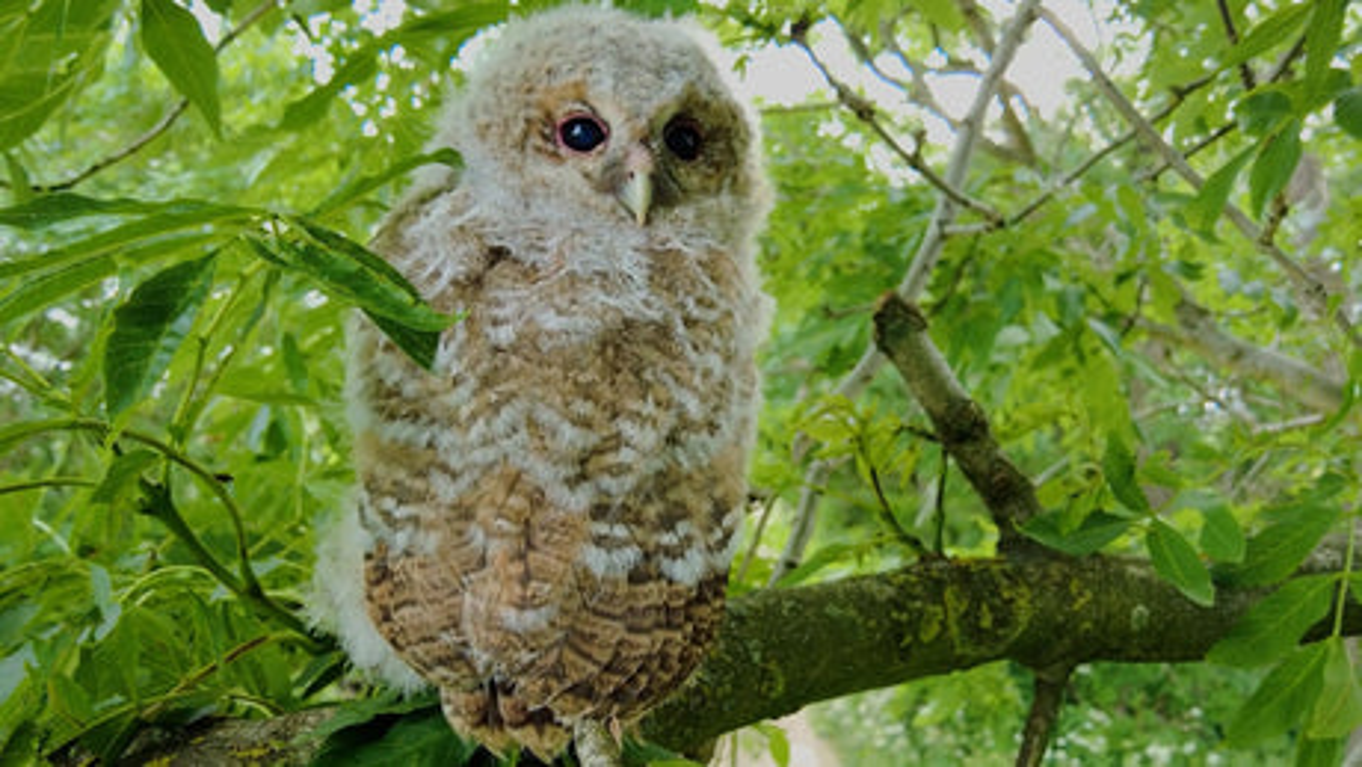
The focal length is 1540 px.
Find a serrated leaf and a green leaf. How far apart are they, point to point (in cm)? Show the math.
Serrated leaf: at (152, 330), depth ≈ 47.6 cm
Green leaf: at (359, 285), depth ≈ 47.2 cm
Gap across the image ≈ 6.6 cm
Depth gap = 47.6 − 47.2 = 0.4 cm
Distance = √(gap across the image² + depth gap²) = √(6.6² + 0.4²) = 6.6 cm
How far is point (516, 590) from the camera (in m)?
0.555
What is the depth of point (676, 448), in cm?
59.9
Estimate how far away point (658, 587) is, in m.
0.578
